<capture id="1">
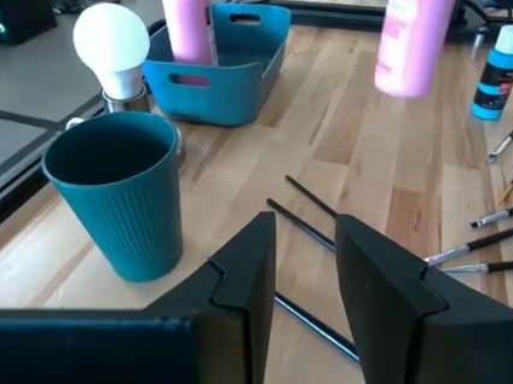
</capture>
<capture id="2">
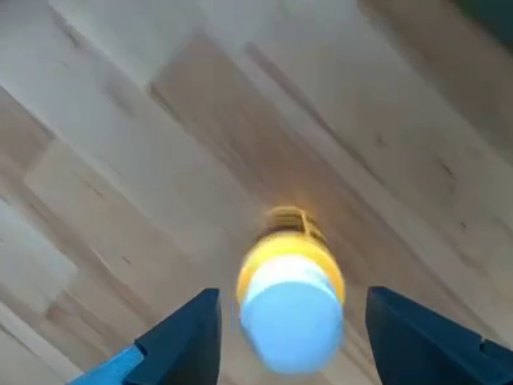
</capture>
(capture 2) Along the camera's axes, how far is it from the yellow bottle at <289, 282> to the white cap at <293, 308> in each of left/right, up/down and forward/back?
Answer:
right by 1 mm, then down by 6 mm, then back by 0 mm
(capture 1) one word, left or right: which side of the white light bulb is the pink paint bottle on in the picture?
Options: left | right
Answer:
right
